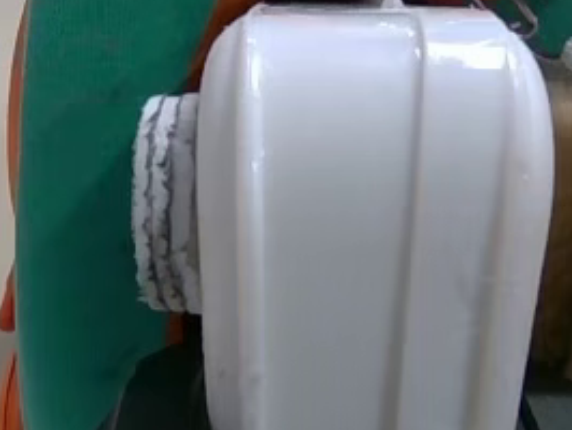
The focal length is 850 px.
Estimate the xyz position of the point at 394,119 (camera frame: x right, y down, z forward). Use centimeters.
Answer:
(0.8, -0.7, 6.5)

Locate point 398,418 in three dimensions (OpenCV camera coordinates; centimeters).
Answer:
(0.9, 1.6, 6.5)

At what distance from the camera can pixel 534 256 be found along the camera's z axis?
0.214ft

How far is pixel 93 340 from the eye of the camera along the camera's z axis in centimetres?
9.7

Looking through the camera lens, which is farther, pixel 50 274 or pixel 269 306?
pixel 50 274

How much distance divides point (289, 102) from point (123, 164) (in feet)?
0.110

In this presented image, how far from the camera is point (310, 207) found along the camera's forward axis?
2.53 inches

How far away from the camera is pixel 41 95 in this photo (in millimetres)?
93

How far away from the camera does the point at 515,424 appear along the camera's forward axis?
0.067 meters

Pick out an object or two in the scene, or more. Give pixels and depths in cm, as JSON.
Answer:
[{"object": "white box", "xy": [373, 396], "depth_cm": 6.5}]

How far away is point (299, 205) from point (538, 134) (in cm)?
1.9

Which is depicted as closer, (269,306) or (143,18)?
(269,306)

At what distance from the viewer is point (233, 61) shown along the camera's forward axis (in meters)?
0.067

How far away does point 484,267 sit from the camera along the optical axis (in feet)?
0.210

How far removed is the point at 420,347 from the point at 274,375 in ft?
0.037

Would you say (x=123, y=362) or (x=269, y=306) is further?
(x=123, y=362)

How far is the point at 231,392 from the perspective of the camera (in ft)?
0.214
